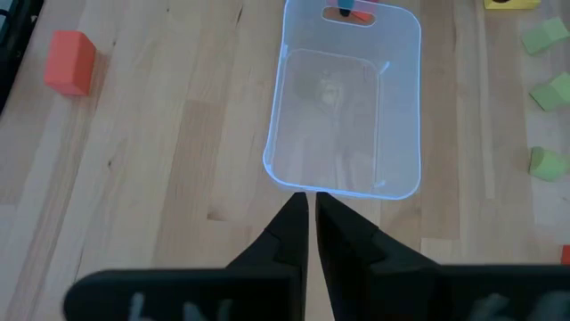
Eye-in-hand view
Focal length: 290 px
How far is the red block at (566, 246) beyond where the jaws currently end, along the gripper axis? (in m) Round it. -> 0.18 m along the approach axis.
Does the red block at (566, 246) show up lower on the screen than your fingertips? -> Yes.
